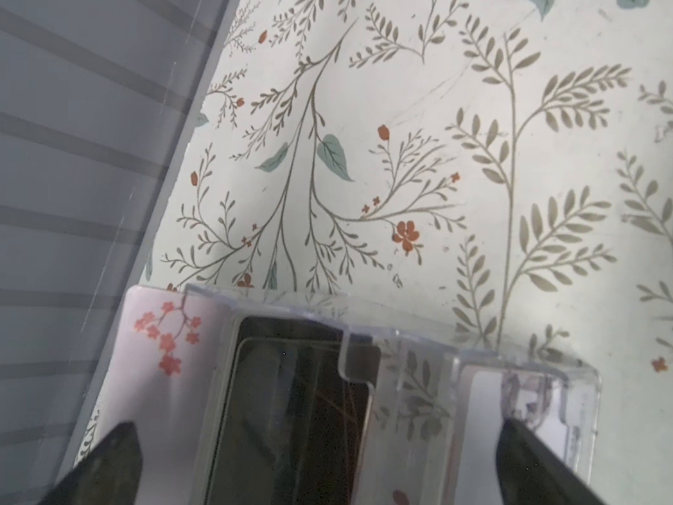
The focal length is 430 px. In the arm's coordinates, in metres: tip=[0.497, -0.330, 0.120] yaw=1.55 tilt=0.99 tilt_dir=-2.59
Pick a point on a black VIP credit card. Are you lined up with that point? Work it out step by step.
Black VIP credit card: pixel (295, 416)
Spot straight below the gripper: (421, 418)
Error right in the image ~ -0.021 m
Error up in the image ~ 0.003 m
Image right, in the arm's axes = (cos(yaw), sin(yaw)) = (cos(1.55), sin(1.55)) = (0.021, 1.000)
Image up, in the arm's axes = (-sin(yaw), cos(yaw)) = (-1.000, 0.021)
Move = error right * image right + error up * image up = -0.021 * (0.021, 1.000) + 0.003 * (-1.000, 0.021) = (-0.003, -0.021) m
Target = tip + move = (0.497, -0.330) + (-0.003, -0.021) = (0.494, -0.351) m
Length of the move = sqrt((-0.003)**2 + (-0.021)**2) = 0.021 m
Lined up (within 0.02 m)? 0.021 >= 0.02, so no
